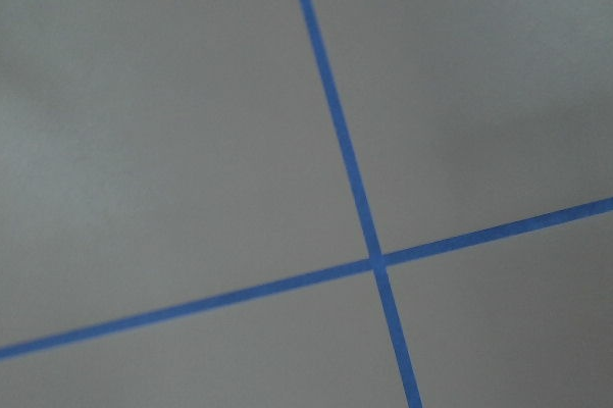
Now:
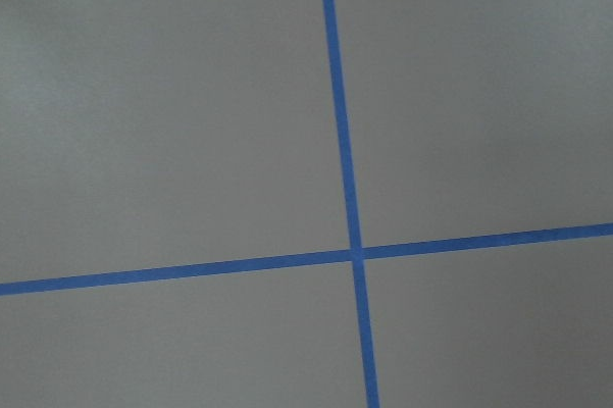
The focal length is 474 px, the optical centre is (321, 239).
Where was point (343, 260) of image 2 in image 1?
[363, 271]
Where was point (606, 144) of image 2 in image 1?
out of view
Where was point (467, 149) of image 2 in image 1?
[478, 133]
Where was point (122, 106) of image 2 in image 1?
[114, 146]
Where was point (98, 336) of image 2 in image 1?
[113, 390]
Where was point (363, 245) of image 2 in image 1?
[383, 251]
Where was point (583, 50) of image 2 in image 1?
[583, 14]
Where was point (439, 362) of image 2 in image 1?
[487, 368]
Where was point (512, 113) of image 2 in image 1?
[519, 89]
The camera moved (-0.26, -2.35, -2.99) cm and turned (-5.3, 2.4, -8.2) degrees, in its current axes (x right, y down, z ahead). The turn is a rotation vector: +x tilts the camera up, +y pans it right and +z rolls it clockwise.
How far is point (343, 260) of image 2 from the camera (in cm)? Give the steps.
Same point in image 1: (363, 271)
Lens distortion: small
Corrected for the turn = (363, 271) rotated by (5.3, -2.4, 8.2) degrees = (341, 231)
Parallax in y = 231 − 260 = -29 px
Pixels from centre = 231 − 239 = -8 px
Depth = (focal length × move down − pixels from centre × move ahead) / parallax = (474 × (-2.35) − (-8) × (-2.99)) / (-29) = (-1113.9 − 23.92) / (-29) = -1137.82 / (-29) = 39.2 cm
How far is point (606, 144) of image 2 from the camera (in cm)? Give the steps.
Same point in image 1: out of view, so can't triangulate
Depth ≈ 39.0 cm
